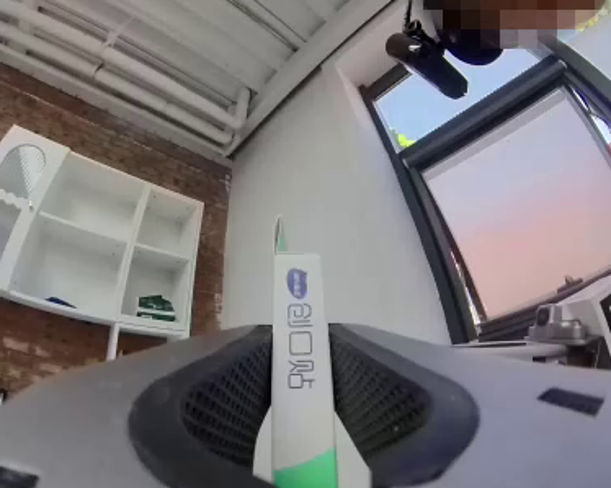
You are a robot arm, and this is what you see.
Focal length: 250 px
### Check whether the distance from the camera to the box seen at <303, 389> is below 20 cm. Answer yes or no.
yes

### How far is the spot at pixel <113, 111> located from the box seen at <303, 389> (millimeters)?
Roughly 2086 mm in a straight line.

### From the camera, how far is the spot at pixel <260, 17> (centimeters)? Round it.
Looks like 121 cm.

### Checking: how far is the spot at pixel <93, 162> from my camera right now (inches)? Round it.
Maybe 36 in.

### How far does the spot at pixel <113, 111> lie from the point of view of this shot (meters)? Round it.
Depth: 1.32 m.

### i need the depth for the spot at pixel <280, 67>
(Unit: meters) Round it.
Maybe 1.58 m.

